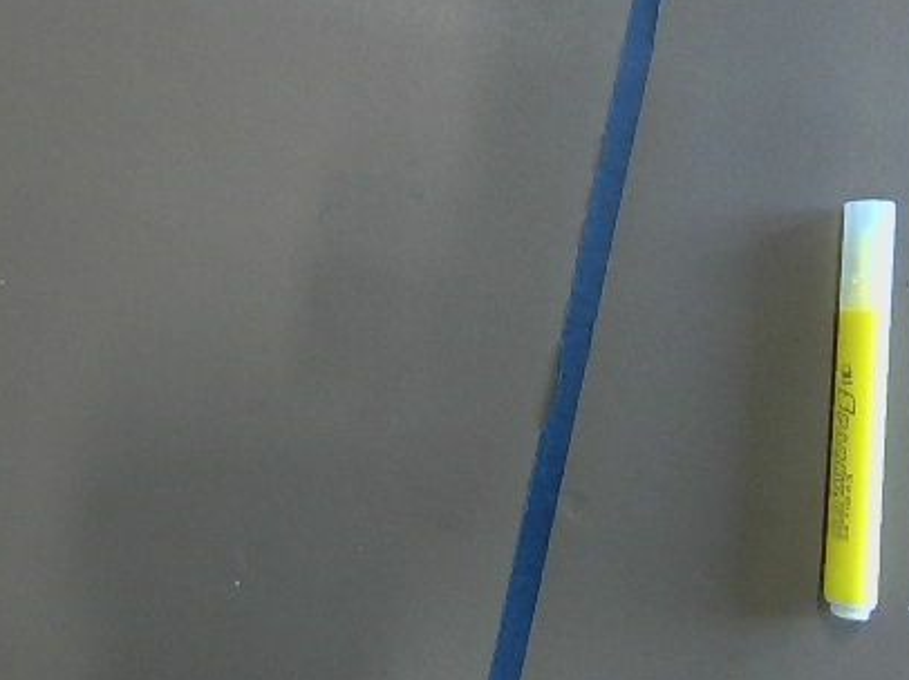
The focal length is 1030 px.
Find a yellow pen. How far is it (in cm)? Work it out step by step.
Position in the image: (865, 278)
Endpoints: (849, 618), (868, 200)
Apparent size = sqrt((868 - 849)^2 + (618 - 200)^2) = 418 px
Real size: about 13.3 cm
Distance from the camera = focal length * real size / apparent size = 1030 * 13.3 / 418 = 32.8 cm
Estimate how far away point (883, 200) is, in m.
0.345
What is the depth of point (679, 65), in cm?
35.4
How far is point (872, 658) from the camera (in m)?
0.336
